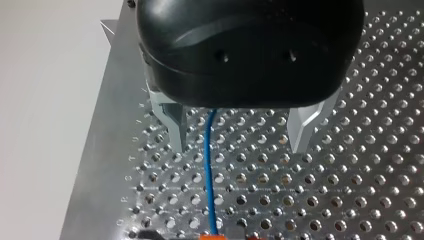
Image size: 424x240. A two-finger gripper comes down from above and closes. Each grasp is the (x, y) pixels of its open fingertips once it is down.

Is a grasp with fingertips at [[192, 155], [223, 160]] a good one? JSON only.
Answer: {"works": true}

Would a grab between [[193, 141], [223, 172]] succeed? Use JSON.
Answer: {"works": false, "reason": "slips"}

